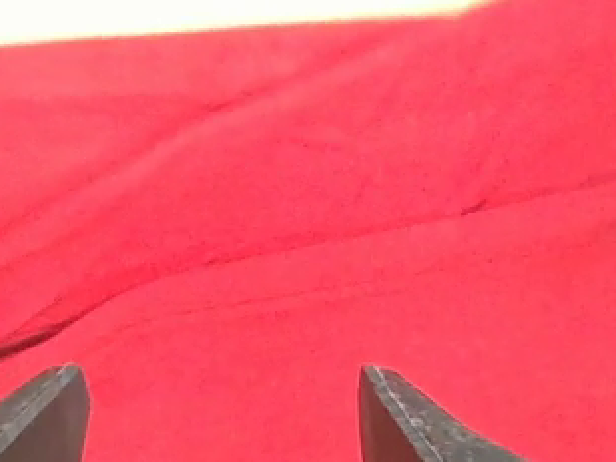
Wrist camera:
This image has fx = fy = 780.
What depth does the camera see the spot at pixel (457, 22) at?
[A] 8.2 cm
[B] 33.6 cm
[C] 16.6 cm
[B]
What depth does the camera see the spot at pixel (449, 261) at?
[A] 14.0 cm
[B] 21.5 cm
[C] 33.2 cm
[C]
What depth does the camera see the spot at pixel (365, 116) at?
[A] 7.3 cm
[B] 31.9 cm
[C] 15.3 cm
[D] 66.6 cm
[B]
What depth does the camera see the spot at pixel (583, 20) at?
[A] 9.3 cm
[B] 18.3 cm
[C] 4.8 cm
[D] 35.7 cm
[D]
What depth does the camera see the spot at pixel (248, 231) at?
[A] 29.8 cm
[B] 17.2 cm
[A]
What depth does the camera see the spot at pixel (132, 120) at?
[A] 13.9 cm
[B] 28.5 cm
[B]
